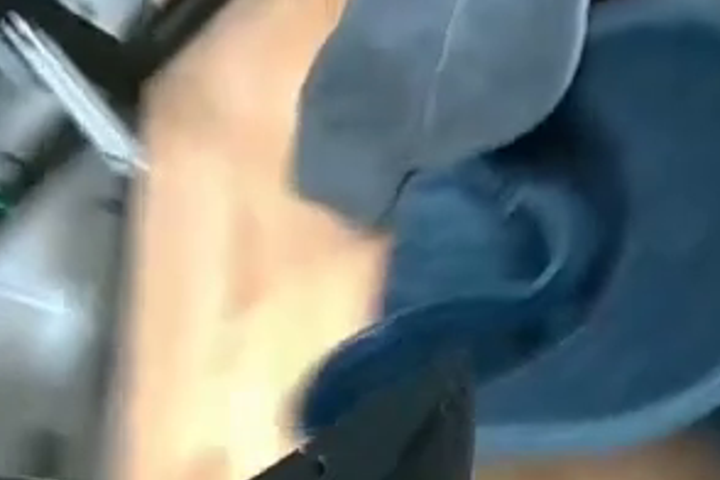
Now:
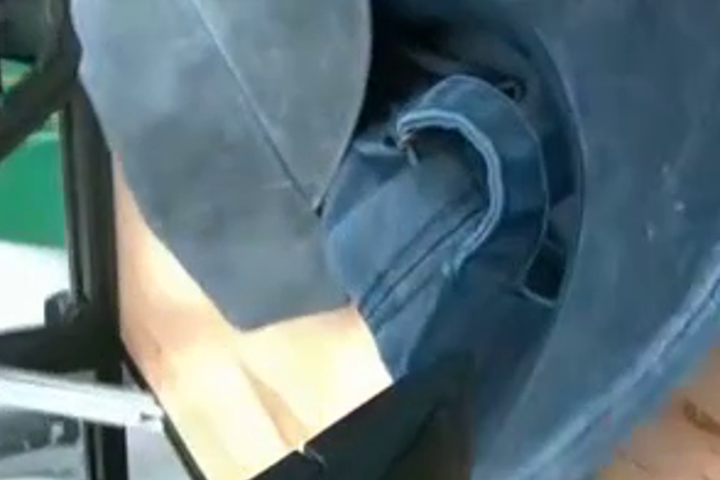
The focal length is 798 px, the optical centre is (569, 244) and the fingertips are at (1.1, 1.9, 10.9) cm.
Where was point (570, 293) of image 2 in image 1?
[543, 359]
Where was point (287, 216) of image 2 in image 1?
[390, 154]
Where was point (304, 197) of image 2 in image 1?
[412, 155]
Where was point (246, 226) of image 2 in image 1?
[358, 136]
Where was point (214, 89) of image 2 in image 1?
[421, 53]
